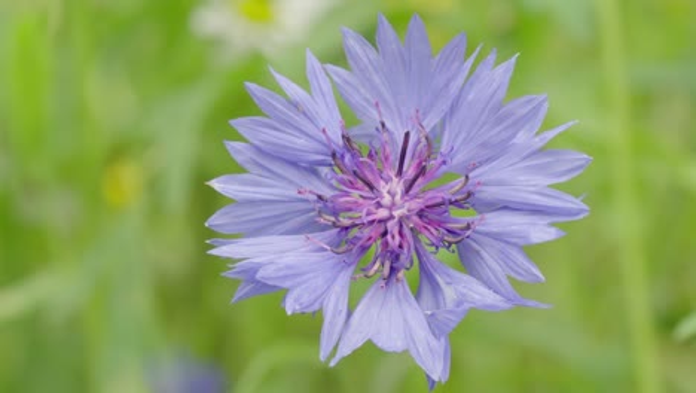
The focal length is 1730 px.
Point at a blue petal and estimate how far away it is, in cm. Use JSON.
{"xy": [274, 244], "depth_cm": 17.7}
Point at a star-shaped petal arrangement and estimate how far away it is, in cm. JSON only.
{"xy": [394, 192], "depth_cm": 18.8}
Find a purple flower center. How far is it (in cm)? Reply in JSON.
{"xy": [393, 201], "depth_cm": 18.7}
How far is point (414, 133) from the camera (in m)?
0.187
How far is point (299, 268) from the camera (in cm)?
17.5
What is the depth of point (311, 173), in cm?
18.7
